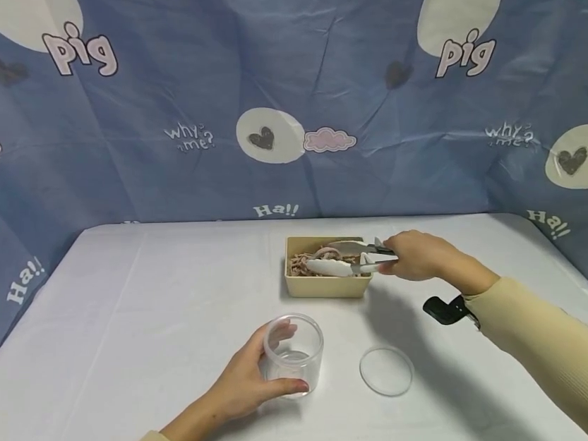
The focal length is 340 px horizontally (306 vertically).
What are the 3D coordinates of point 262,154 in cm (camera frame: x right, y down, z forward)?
(-5.8, -13.5, 61.9)

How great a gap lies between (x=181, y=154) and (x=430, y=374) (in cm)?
57.2

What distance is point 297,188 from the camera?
68.7 centimetres

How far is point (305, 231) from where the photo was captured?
29.48 inches

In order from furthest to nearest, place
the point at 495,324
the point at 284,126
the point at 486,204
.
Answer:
the point at 486,204 → the point at 284,126 → the point at 495,324

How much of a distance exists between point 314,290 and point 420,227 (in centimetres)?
31.6

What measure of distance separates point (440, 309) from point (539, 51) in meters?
0.49

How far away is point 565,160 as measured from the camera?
587 mm

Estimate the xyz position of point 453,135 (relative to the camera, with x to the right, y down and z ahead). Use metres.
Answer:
(0.307, -0.181, 0.653)

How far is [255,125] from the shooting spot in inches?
22.62

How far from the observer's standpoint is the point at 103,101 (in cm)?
54.6

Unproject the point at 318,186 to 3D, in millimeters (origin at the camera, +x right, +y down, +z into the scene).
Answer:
(48, -76, 678)

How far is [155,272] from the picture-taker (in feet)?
2.10

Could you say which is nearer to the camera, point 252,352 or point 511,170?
point 252,352

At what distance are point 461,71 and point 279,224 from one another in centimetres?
48.4

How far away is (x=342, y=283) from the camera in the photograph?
59.0 cm

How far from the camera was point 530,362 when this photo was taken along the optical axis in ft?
1.10

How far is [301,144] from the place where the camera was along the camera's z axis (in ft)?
1.95

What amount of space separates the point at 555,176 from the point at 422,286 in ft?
1.07

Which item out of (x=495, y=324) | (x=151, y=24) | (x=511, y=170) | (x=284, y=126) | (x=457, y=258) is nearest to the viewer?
(x=495, y=324)

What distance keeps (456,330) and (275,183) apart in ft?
1.40

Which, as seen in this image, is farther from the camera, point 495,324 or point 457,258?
point 457,258

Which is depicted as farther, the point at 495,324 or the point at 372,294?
the point at 372,294
